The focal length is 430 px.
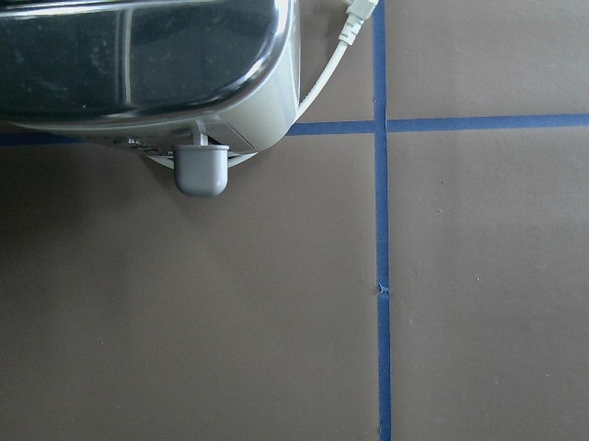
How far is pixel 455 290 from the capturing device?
0.352 m

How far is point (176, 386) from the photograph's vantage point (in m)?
0.362

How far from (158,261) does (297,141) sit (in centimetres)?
15.2

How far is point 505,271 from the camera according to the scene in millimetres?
350

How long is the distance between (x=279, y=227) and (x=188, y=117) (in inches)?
7.27

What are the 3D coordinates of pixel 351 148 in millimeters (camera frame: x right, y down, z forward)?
(46, -61, 348)

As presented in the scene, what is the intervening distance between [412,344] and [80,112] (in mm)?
298

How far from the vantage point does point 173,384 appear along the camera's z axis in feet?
1.189

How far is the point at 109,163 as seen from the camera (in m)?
0.355

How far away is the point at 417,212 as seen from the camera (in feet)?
1.146

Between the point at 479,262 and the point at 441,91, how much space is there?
0.466 feet

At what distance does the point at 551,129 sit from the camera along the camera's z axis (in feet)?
1.124

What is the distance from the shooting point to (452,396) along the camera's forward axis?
35.6 cm

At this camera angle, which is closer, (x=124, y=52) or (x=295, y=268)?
(x=124, y=52)

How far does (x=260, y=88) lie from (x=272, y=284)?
206mm

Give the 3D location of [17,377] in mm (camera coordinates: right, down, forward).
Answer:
(-239, 133, 366)

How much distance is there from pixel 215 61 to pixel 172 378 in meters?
0.285

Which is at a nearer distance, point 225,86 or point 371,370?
point 225,86

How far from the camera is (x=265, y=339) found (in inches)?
14.10

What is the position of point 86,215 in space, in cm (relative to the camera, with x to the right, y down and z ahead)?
(-17.4, -0.6, 35.7)
